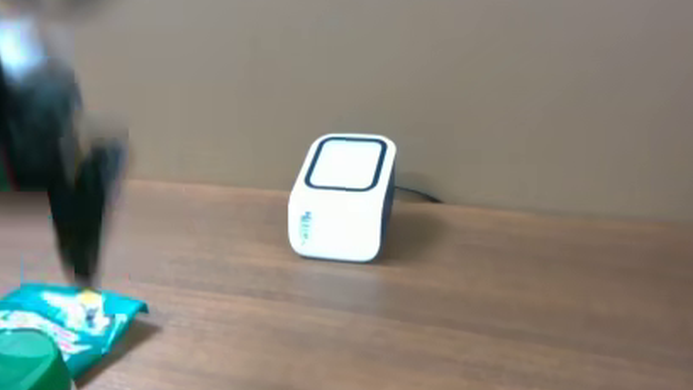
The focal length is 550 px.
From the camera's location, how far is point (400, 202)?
652 millimetres

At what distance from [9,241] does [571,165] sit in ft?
2.023

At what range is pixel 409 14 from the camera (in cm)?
57.7

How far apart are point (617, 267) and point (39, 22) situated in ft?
2.401

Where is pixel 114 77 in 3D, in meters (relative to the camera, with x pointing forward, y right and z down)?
(0.708, -0.298, -0.151)

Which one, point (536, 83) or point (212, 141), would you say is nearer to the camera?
point (536, 83)

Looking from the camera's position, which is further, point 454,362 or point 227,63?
point 227,63

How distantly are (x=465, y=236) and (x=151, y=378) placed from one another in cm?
33.3

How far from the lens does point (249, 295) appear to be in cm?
47.7

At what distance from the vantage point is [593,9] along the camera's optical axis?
0.528 m

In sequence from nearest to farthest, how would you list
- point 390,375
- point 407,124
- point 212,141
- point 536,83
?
point 390,375
point 536,83
point 407,124
point 212,141

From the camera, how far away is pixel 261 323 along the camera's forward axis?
438 millimetres

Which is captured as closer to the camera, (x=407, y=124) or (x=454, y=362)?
(x=454, y=362)

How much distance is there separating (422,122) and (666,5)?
25.2cm

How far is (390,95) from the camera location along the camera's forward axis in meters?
0.617

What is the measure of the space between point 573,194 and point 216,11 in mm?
449

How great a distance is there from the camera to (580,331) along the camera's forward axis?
0.414 meters

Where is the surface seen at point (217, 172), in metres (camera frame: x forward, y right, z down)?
(0.721, -0.169, -0.029)

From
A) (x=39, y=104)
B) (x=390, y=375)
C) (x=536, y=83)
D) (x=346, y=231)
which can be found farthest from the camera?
(x=536, y=83)

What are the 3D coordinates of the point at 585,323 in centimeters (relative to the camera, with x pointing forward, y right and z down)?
(42.5, 18.6, 10.0)

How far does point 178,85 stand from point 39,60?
1.436ft

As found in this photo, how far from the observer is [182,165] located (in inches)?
28.85

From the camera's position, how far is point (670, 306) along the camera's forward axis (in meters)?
0.441
